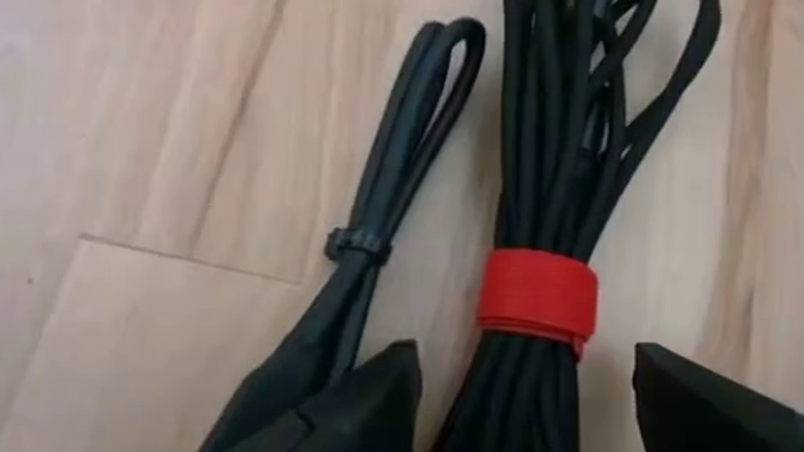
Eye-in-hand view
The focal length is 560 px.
how far away is the red strap at pixel (539, 298) from the camera in this shot
Answer:
Approx. 0.096 meters.
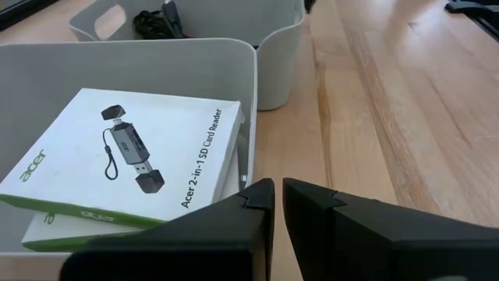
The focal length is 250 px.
how far away is the white box at pixel (128, 156) from the camera in this shot
Answer:
Approx. 0.148 meters.
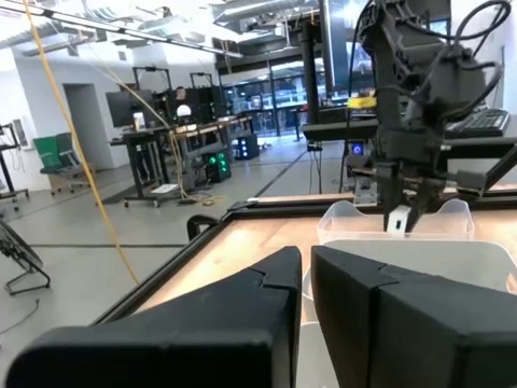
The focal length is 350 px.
how far away is the block at pixel (394, 222) from the camera in this shot
Answer:
Approx. 0.478 meters.
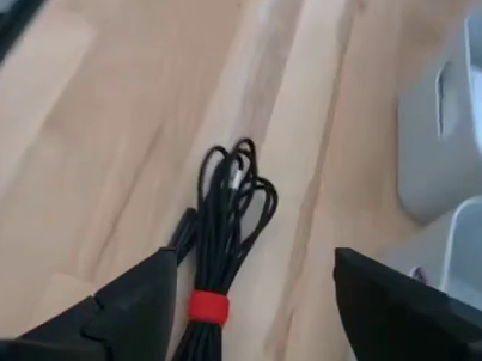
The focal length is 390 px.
how far away is the coil at pixel (218, 238) from the camera in this shot
Answer:
Approx. 0.224 meters.
